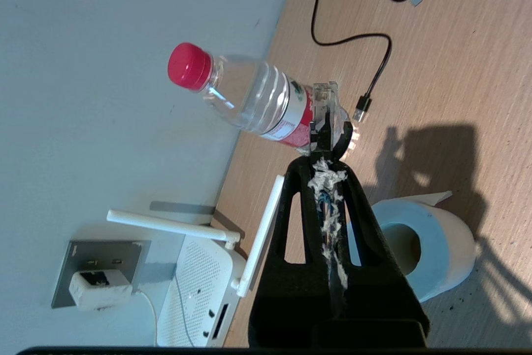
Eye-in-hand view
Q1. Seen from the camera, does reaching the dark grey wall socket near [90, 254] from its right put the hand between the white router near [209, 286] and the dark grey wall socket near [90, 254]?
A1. yes

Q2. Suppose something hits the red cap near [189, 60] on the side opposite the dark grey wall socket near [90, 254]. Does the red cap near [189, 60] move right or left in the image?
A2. left

